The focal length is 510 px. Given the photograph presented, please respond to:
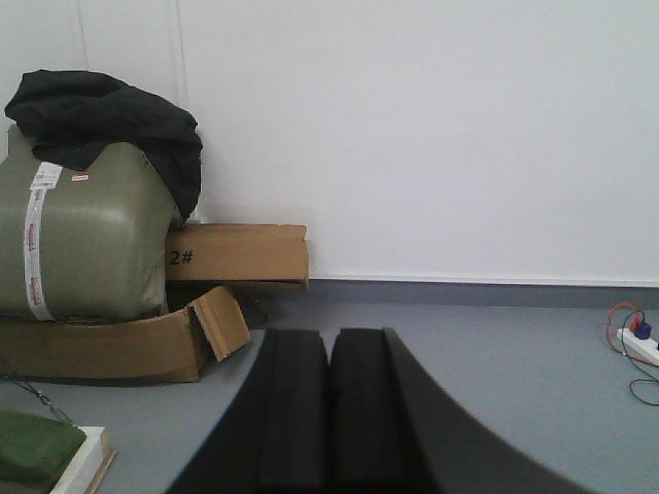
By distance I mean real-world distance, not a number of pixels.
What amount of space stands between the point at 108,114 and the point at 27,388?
866mm

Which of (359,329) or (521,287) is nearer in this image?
(359,329)

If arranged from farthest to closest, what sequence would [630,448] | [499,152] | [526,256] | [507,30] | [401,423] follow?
[526,256] → [499,152] → [507,30] → [630,448] → [401,423]

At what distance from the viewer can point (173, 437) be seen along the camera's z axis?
136.2 cm

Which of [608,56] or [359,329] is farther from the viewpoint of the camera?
[608,56]

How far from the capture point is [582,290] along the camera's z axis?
2.012 m

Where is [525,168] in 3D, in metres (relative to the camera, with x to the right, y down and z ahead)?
(0.714, -0.230, 1.867)

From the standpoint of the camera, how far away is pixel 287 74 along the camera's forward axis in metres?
1.793

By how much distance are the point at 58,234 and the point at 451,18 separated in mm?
1398

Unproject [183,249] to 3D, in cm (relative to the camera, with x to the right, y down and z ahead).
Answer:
(-49.7, 6.3, 174.1)

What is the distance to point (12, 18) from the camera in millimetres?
1763

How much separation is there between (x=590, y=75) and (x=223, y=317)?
1.476 meters

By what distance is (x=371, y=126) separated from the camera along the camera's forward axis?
6.035 feet

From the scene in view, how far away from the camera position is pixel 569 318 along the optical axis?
1.966 m

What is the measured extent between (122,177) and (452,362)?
120.3 centimetres

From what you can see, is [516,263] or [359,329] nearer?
[359,329]

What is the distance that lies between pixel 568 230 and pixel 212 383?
4.584 ft

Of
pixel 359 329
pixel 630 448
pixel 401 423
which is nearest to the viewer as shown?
pixel 401 423

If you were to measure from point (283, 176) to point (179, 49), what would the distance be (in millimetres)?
566

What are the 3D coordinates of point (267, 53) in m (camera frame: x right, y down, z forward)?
(-0.216, -0.619, 1.772)

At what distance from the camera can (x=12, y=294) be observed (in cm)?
141.8

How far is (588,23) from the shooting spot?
169.7 cm

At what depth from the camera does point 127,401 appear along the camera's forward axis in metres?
1.502
